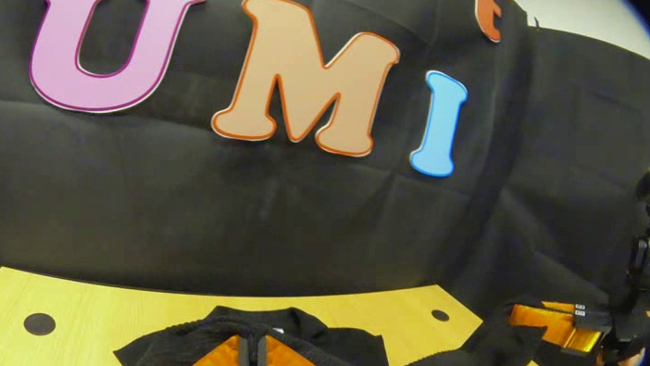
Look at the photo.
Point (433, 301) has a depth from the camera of 75 cm.
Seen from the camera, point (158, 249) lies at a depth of 45 cm.
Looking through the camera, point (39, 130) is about 29 cm away.
